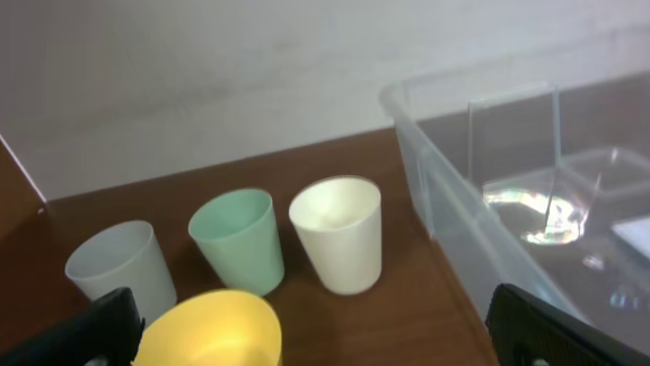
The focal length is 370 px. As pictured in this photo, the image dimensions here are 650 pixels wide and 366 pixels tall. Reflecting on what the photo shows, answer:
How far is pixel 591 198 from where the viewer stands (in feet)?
1.198

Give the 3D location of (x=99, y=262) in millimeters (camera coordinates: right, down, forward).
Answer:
(-212, 75, 340)

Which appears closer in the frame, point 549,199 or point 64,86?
point 549,199

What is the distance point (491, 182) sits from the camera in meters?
0.423

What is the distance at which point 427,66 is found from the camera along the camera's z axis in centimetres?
57.4

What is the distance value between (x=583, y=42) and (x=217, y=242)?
1.301 ft

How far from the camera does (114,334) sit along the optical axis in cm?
8.4

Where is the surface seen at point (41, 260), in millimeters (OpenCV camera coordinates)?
(-392, 107, 496)

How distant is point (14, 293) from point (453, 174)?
1.744 feet

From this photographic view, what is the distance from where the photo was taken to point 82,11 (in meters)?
0.526

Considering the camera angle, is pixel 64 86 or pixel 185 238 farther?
pixel 64 86

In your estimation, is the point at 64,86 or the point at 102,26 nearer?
the point at 102,26

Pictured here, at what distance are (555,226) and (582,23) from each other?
38.6 cm

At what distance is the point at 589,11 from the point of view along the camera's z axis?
540mm

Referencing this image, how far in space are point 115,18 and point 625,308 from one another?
0.677 metres

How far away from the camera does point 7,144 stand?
2.043ft

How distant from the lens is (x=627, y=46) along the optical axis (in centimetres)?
35.8

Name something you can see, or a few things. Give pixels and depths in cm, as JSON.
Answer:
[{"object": "yellow bowl", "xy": [216, 333], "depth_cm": 30.1}]
